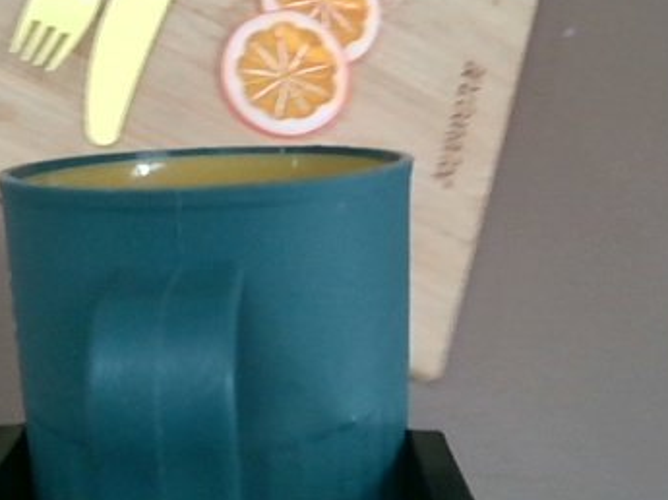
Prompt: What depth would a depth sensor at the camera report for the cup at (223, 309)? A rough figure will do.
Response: 10 cm

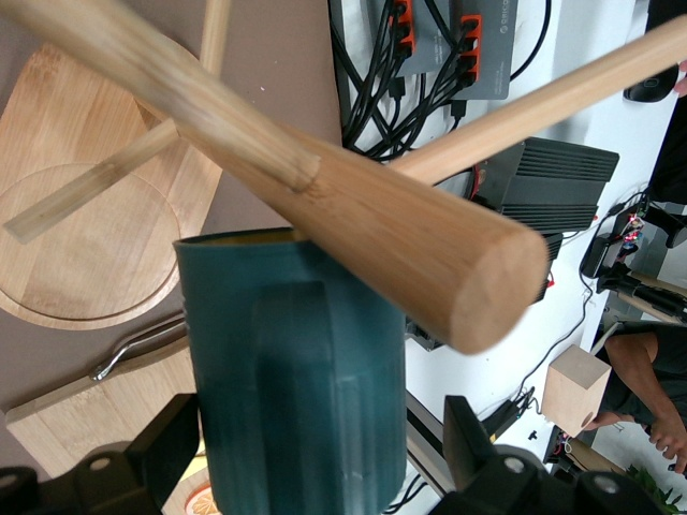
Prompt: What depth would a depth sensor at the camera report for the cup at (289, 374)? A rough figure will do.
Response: 11 cm

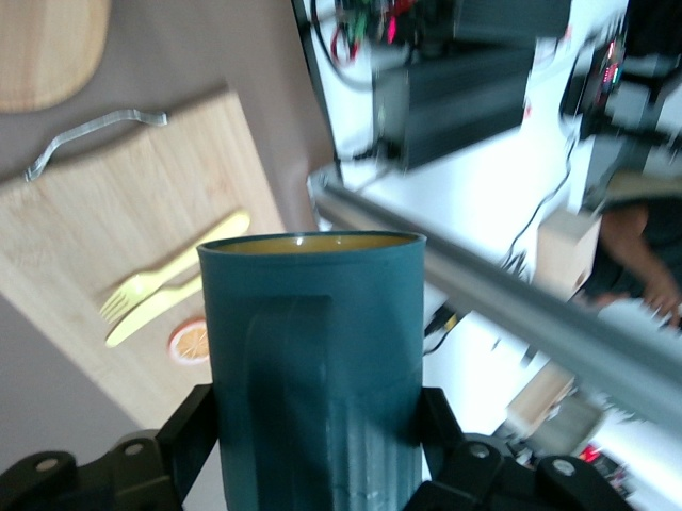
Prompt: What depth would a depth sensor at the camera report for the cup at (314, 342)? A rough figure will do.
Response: 11 cm

